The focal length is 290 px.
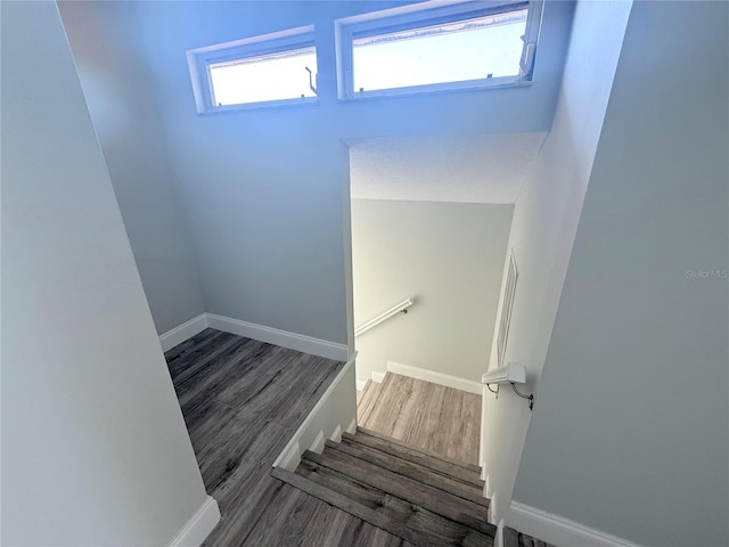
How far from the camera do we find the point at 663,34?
625 mm

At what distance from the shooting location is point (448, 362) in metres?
3.50

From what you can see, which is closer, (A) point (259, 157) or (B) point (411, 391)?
(A) point (259, 157)

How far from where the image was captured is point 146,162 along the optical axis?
7.16ft

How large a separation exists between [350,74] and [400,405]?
3194mm

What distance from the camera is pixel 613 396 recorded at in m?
0.94

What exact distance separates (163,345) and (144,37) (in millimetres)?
2252

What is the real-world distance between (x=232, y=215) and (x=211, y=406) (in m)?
1.39

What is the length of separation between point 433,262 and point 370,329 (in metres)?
1.25

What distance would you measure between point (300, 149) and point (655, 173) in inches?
68.3

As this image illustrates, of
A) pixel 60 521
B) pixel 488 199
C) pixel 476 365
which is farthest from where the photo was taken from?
pixel 476 365

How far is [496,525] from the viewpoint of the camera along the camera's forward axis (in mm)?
1394

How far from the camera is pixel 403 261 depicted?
10.8 feet

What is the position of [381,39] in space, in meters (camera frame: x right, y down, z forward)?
(0.09, -1.27, 1.59)

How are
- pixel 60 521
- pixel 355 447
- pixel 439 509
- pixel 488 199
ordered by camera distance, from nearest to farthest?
pixel 60 521
pixel 439 509
pixel 355 447
pixel 488 199

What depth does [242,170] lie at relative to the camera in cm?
213

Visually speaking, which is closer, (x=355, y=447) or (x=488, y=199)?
(x=355, y=447)

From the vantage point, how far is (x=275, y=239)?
7.36ft

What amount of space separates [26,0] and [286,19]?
53.7 inches

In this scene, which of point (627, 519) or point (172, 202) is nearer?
point (627, 519)

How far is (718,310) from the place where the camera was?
0.75 metres

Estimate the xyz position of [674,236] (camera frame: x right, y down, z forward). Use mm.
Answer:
(775, -92, 732)

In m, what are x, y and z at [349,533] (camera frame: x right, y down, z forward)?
(-0.07, 1.13, 1.27)
